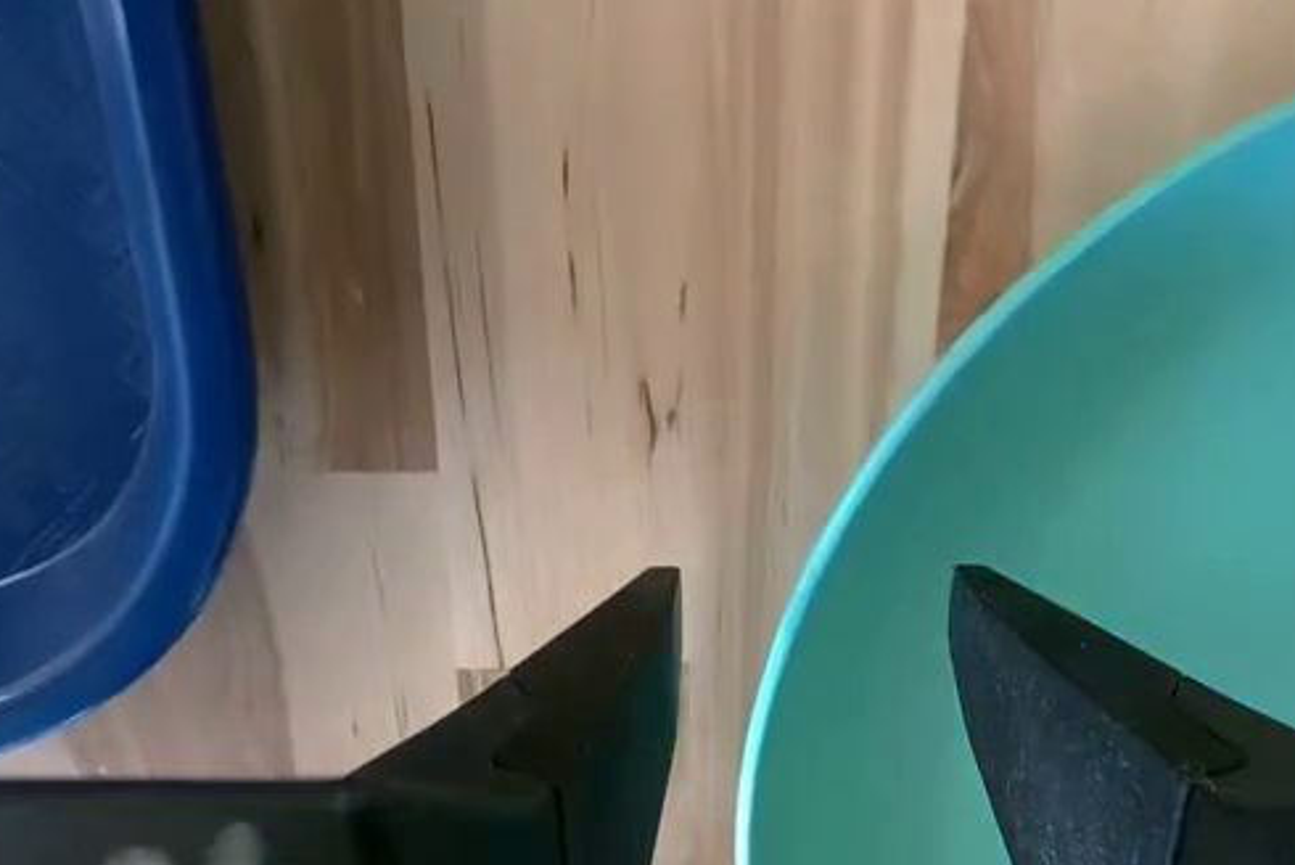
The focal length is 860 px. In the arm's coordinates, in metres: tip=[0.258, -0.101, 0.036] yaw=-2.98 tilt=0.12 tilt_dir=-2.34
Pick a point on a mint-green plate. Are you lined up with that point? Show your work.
Mint-green plate: pixel (1246, 435)
Where the gripper would land: (776, 485)
Error right in the picture ≈ 0.092 m
Error up in the picture ≈ 0.007 m
Picture right, in the arm's axes = (cos(yaw), sin(yaw)) = (cos(-2.98), sin(-2.98)) = (-0.987, -0.161)
Picture up, in the arm's axes = (-sin(yaw), cos(yaw)) = (0.161, -0.987)
Move = error right * picture right + error up * picture up = 0.092 * (-0.987, -0.161) + 0.007 * (0.161, -0.987) = (-0.090, -0.022) m
New position = tip + move = (0.258, -0.101) + (-0.090, -0.022) = (0.168, -0.123) m
Distance to move = sqrt((-0.090)^2 + (-0.022)^2) = 0.093 m
Lined up (within 0.02 m)? 0.093 >= 0.02, so no
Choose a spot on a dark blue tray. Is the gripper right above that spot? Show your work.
Dark blue tray: pixel (75, 371)
Where the gripper would land: (776, 485)
Error right in the picture ≈ -0.115 m
Error up in the picture ≈ 0.025 m
Picture right, in the arm's axes = (cos(yaw), sin(yaw)) = (cos(-2.98), sin(-2.98)) = (-0.987, -0.161)
Picture up, in the arm's axes = (-sin(yaw), cos(yaw)) = (0.161, -0.987)
Move = error right * picture right + error up * picture up = -0.115 * (-0.987, -0.161) + 0.025 * (0.161, -0.987) = (0.118, -0.006) m
New position = tip + move = (0.258, -0.101) + (0.118, -0.006) = (0.376, -0.107) m
Distance to move = sqrt(0.118^2 + (-0.006)^2) = 0.118 m
Lined up (within 0.02 m)? 0.118 >= 0.02, so no
